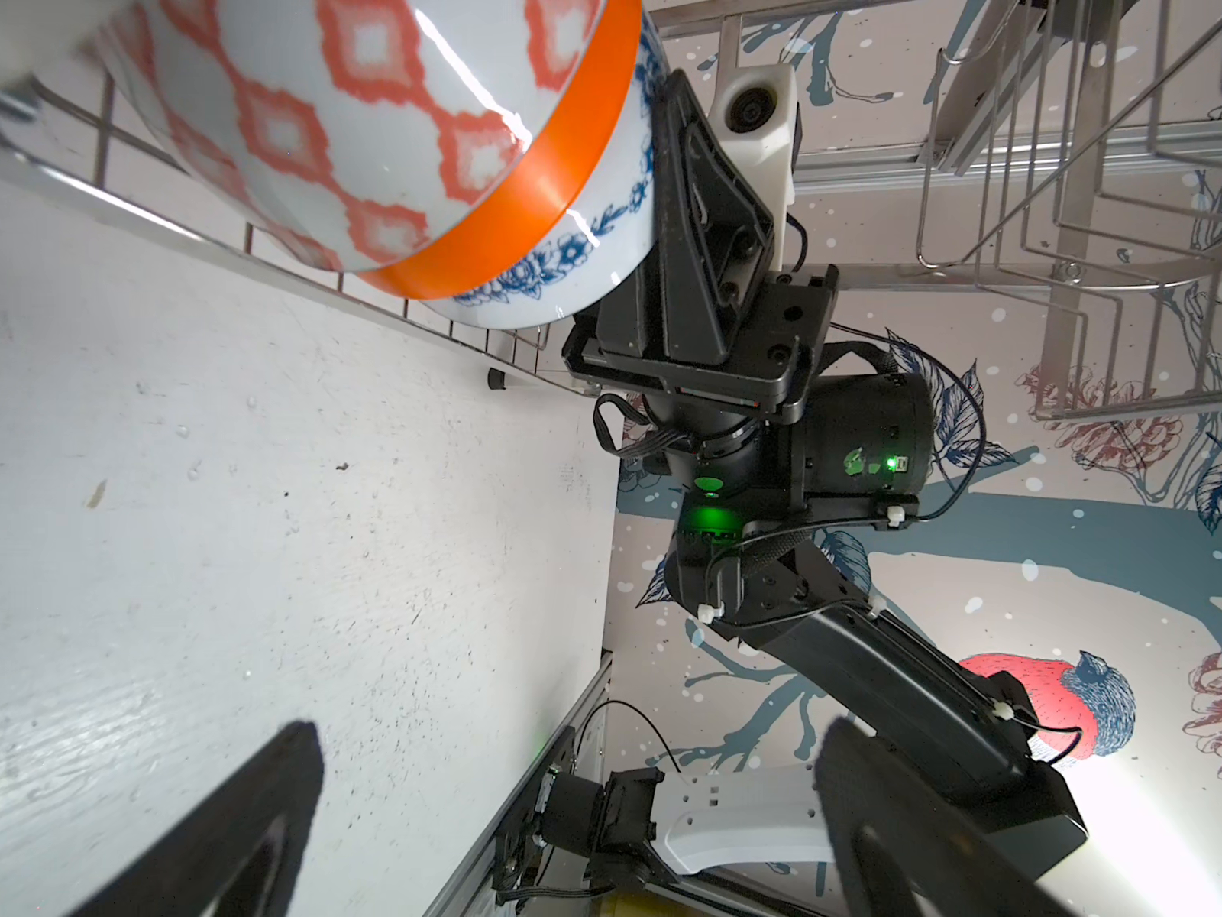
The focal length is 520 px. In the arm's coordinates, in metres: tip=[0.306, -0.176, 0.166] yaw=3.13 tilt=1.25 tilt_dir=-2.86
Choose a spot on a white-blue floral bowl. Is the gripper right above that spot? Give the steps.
White-blue floral bowl: pixel (596, 243)
Going straight down, the gripper lands at: (32, 608)
Error right in the picture ≈ 0.075 m
Error up in the picture ≈ 0.094 m
Picture right, in the arm's axes = (cos(yaw), sin(yaw)) = (cos(3.13), sin(3.13)) = (-1.000, 0.012)
Picture up, in the arm's axes = (-sin(yaw), cos(yaw)) = (-0.012, -1.000)
Move = error right × picture right + error up × picture up = 0.075 × (-1.000, 0.012) + 0.094 × (-0.012, -1.000) = (-0.076, -0.093) m
Goal = tip + move = (0.306, -0.176) + (-0.076, -0.093) = (0.230, -0.269) m
Distance to move = √((-0.076)² + (-0.093)²) = 0.120 m
Lined up (within 0.02 m)? 0.120 ≥ 0.02, so no
